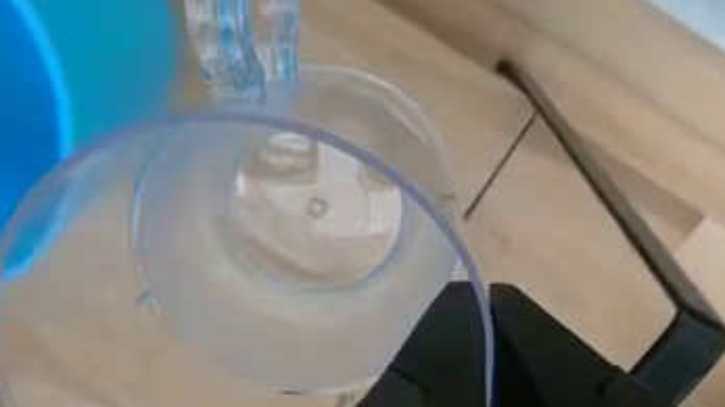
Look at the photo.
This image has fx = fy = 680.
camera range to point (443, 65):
8.7 in
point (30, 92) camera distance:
8.8 in
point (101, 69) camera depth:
6.5 in
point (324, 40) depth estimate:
8.7 in
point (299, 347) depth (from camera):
5.4 in
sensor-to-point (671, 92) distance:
10.4 in
